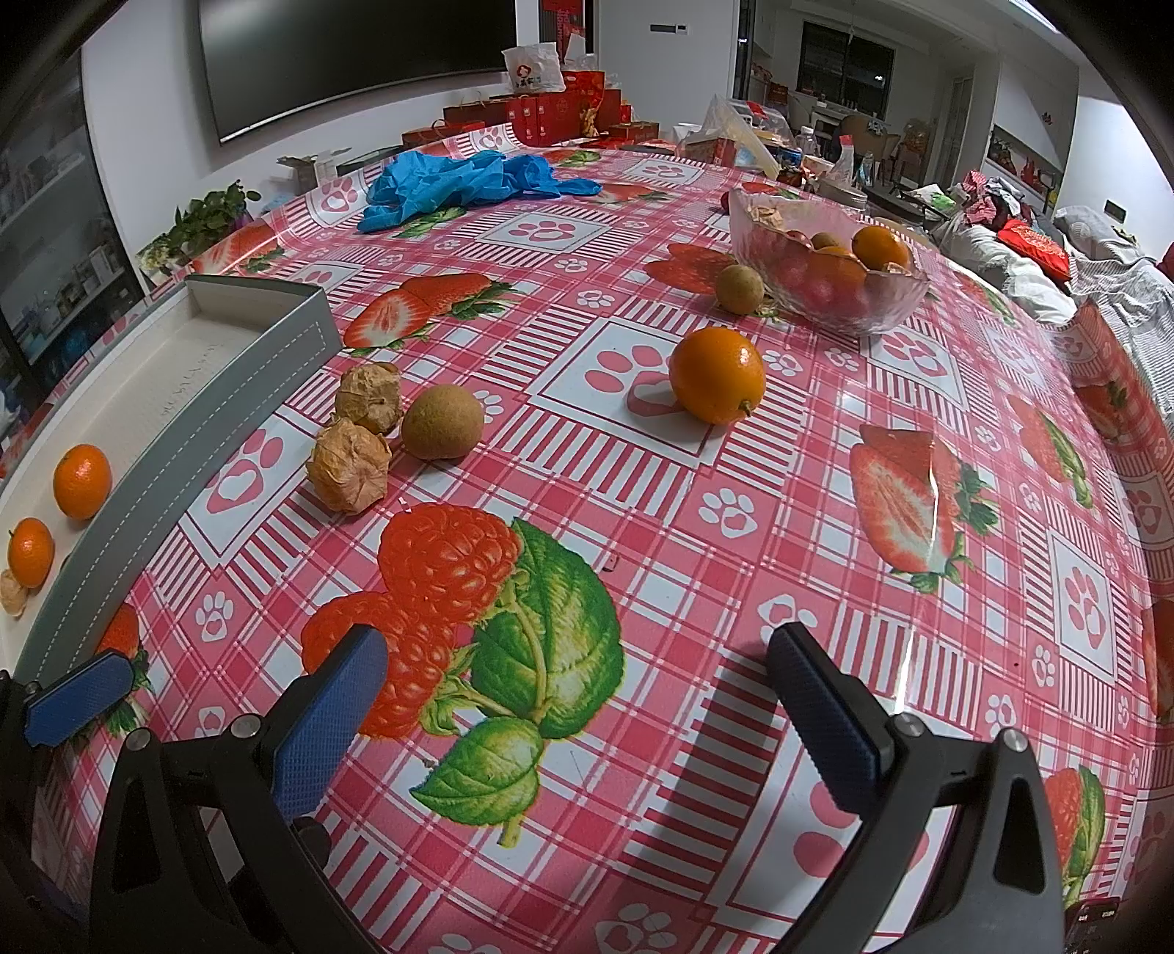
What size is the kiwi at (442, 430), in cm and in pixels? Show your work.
Actual size ≈ 2.4 cm
Edges: (439, 384), (444, 458)
Size in the image = √((444 - 439)² + (458 - 384)²) = 74 px
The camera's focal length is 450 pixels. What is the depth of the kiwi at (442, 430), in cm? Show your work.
Depth = focal length · actual size / size in the image = 450 · 2.4 / 74 = 14.6 cm
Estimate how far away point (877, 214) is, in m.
0.444
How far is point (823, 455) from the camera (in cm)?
15.1
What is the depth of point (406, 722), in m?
0.099
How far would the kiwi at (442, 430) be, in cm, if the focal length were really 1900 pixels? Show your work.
Depth = focal length · actual size / size in the image = 1900 · 2.4 / 74 = 61.6 cm
